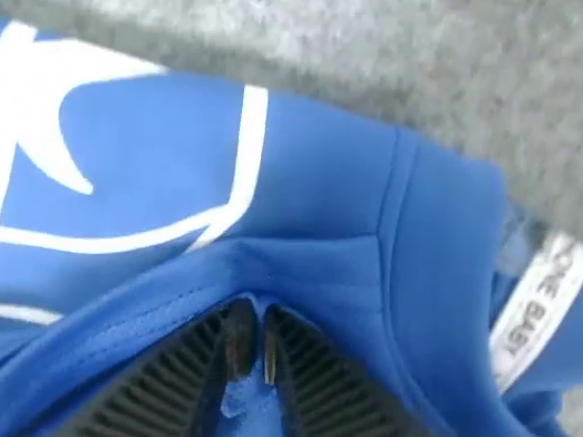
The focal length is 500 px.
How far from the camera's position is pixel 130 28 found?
0.110m

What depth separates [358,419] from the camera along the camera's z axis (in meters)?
0.089

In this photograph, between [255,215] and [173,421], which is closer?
[173,421]

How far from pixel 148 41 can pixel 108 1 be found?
0.037 feet

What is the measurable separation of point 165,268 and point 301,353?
3.7 cm

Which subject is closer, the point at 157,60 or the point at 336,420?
the point at 336,420

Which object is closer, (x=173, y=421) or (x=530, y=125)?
(x=173, y=421)

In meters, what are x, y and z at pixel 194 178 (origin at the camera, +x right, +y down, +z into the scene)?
(-0.022, -0.009, 0.112)

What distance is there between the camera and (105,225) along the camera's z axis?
115 mm

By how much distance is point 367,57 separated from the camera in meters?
0.111

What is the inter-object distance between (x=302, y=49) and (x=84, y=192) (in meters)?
0.058

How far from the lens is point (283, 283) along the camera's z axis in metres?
0.121

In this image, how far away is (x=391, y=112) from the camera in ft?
0.375

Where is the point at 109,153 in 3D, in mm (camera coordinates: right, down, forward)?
(-40, -14, 110)

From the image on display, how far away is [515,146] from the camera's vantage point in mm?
116

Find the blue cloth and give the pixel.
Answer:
(311, 164)

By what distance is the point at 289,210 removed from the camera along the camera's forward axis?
0.115 meters

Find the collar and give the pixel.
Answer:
(528, 299)
